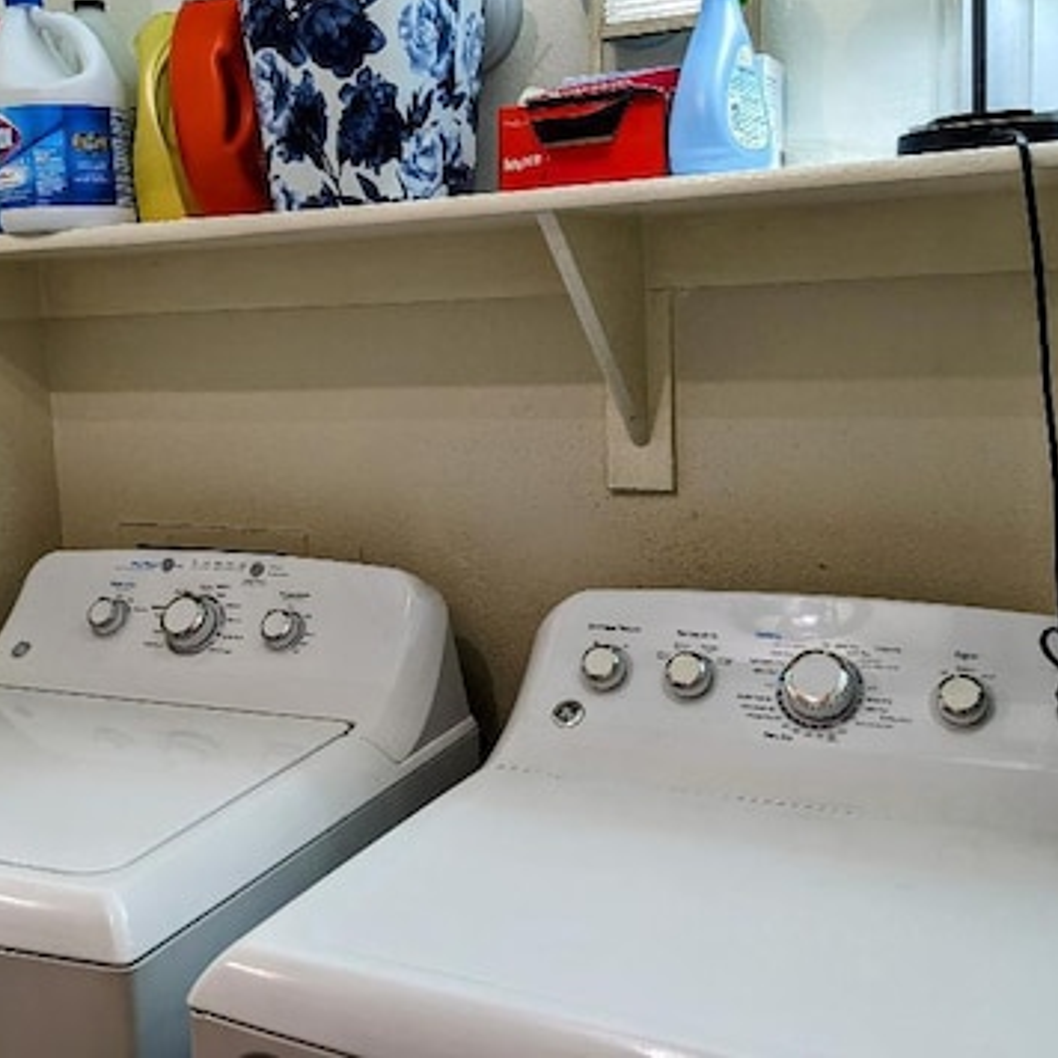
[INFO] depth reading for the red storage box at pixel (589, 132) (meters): 1.65
